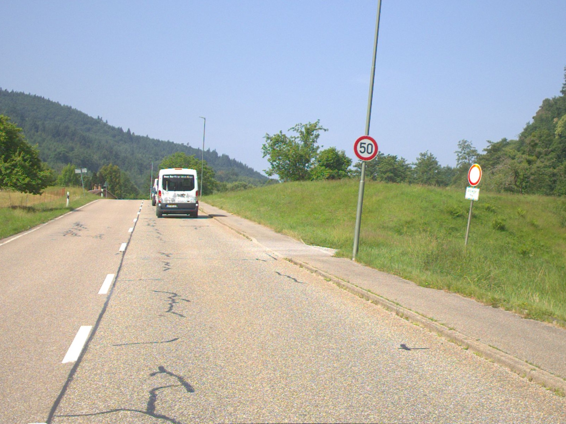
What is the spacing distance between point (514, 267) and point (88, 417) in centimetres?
2239

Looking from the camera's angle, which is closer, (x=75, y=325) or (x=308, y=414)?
(x=308, y=414)

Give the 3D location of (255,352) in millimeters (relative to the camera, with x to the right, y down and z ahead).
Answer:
(-258, 1335, 11601)

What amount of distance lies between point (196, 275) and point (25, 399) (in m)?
13.1

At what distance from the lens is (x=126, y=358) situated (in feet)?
36.7

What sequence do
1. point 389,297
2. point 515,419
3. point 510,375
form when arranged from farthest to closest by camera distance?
point 389,297 > point 510,375 > point 515,419

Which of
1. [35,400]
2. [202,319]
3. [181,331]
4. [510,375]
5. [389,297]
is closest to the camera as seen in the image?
[35,400]

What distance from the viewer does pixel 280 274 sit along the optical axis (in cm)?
2273

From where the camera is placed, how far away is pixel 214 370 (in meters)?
10.5

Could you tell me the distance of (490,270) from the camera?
91.2 feet

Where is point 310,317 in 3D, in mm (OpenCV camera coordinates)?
(342, 1296, 14926)

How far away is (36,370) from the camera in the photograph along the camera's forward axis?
1044 centimetres

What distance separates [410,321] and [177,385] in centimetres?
551

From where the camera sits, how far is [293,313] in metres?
15.4

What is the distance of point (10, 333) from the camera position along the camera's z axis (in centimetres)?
1321

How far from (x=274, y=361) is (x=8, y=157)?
60.0m

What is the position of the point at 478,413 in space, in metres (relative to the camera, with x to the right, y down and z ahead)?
(1.36, 1.40, 8.43)

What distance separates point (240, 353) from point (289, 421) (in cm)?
341

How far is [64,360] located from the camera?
11.0m

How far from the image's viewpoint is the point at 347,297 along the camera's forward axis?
1788 cm

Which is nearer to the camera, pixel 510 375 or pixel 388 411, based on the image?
pixel 388 411

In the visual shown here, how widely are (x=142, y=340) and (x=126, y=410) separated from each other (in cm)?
387
